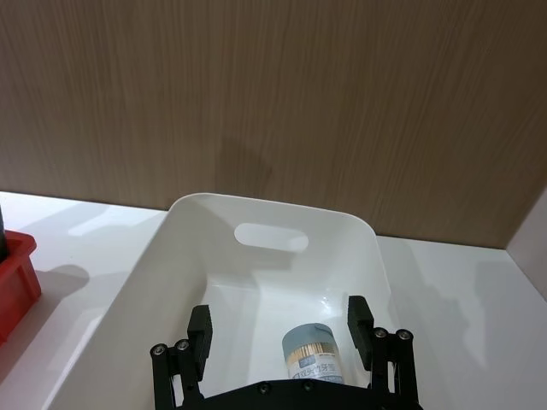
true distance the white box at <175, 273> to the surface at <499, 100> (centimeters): 41.3
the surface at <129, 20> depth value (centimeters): 36.4
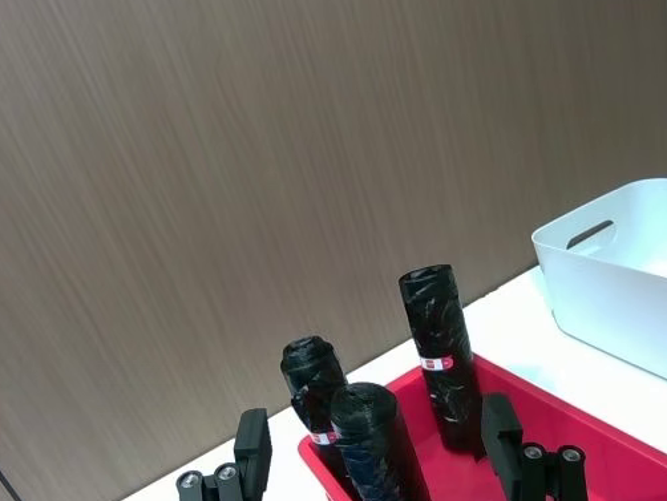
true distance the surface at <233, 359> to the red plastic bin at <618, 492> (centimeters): 38.2
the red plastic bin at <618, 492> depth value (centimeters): 34.9
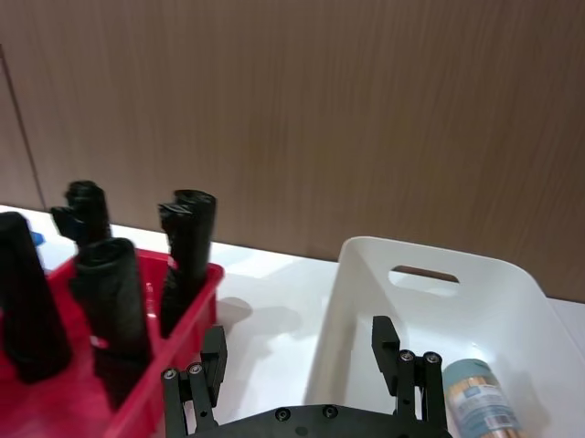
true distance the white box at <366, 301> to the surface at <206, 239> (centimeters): 21.2
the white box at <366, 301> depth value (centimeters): 44.6
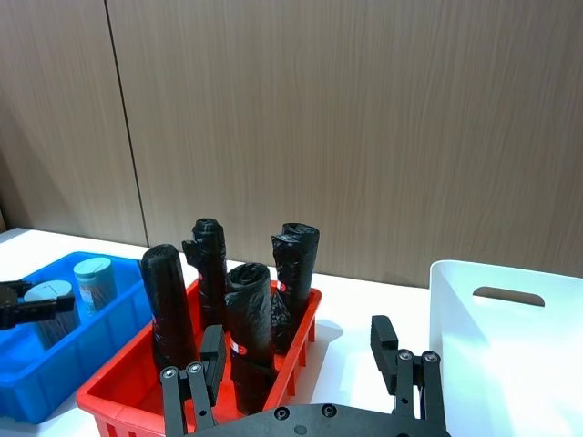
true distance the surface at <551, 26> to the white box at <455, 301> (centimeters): 35.9
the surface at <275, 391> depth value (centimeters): 32.4
